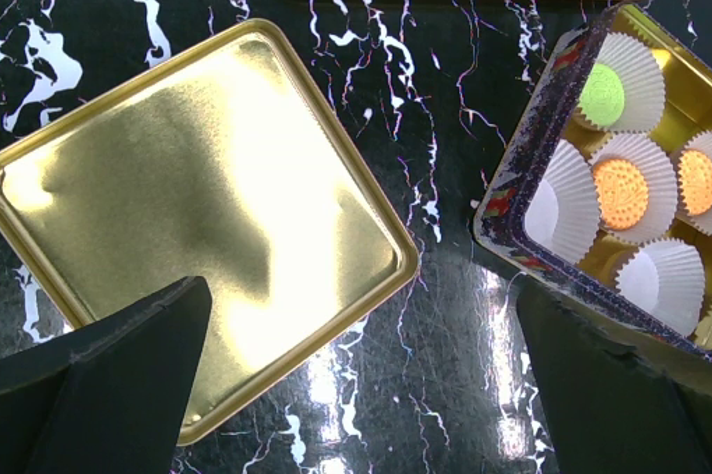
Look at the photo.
Input: Is moving the gripper left a move toward the tin located at (517, 234)? Return a boolean.
Output: false
Input: Which lateral direction in the image, right or left, should the gold square lid be shifted to align with the gripper?
Output: right
Input: When the green cookie is moved to the gold square lid, is the motion up or down in the image?
Output: down
Input: On which side of the gripper does the green cookie appear in the picture, right or left?
Output: right
